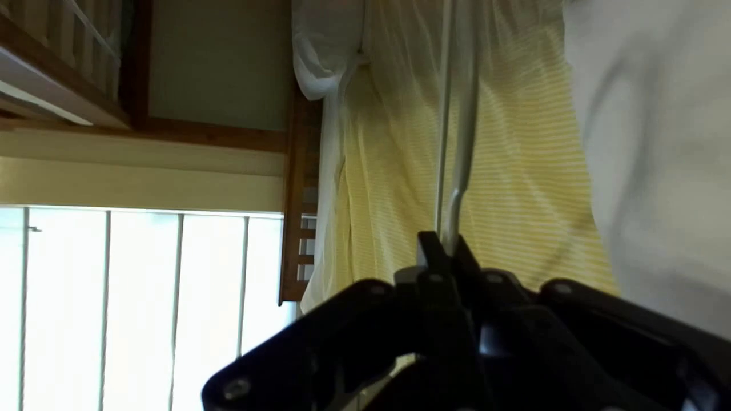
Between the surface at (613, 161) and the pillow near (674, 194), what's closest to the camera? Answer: pillow near (674, 194)
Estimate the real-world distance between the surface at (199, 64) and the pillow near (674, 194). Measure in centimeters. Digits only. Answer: 159.2
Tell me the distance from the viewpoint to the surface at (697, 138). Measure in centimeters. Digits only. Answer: 19.5
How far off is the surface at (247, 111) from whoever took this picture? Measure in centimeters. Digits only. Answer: 154.2
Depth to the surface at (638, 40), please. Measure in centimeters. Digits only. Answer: 22.4
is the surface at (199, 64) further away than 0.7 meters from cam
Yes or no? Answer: yes
